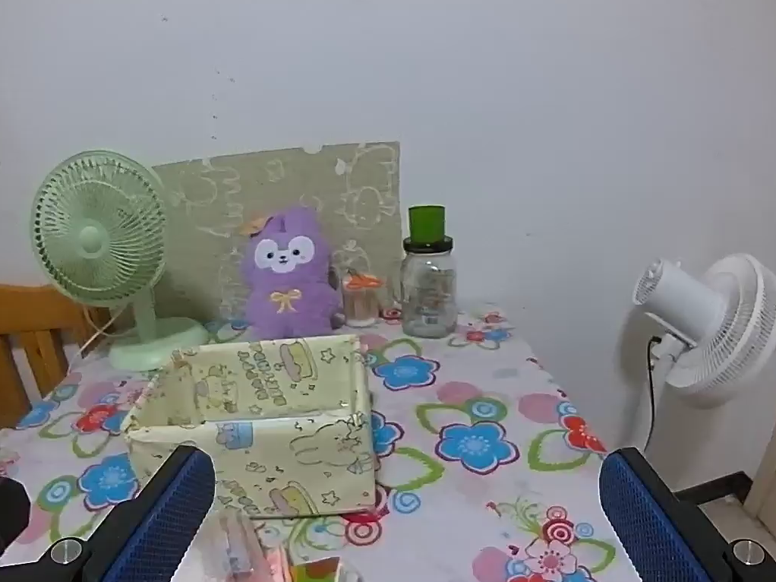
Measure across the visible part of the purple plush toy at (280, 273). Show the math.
True size ~ 12.9 cm
Opposite edges: (245, 278), (328, 268)
Apparent size = sqrt((328 - 245)**2 + (278 - 268)**2) = 84 px
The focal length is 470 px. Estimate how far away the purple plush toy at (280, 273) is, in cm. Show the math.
Distance from the camera = focal length * true size / apparent size = 470 * 12.9 / 84 = 72.2 cm
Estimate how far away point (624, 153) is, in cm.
76.5
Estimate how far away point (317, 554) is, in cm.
32.2
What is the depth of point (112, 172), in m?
0.491
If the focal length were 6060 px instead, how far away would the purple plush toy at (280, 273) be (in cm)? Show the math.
Distance from the camera = focal length * true size / apparent size = 6060 * 12.9 / 84 = 930.6 cm
